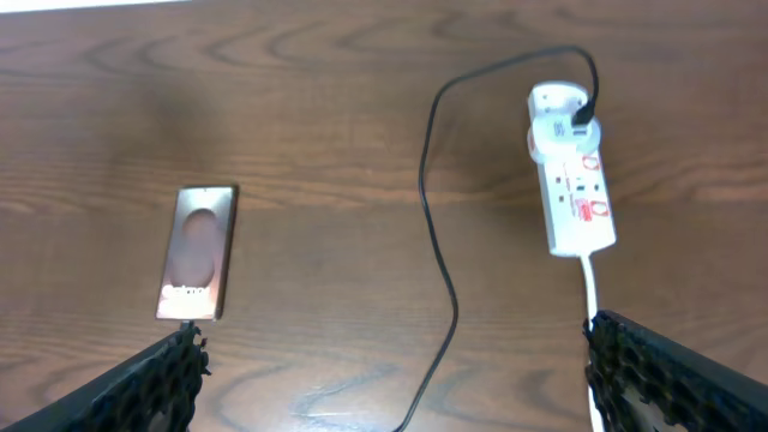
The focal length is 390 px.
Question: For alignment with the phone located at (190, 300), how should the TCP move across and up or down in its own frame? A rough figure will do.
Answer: 0.22 m to the left, 0.20 m down

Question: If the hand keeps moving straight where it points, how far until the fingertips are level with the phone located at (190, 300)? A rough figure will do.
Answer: 0.29 m

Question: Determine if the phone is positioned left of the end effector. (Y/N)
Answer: Y

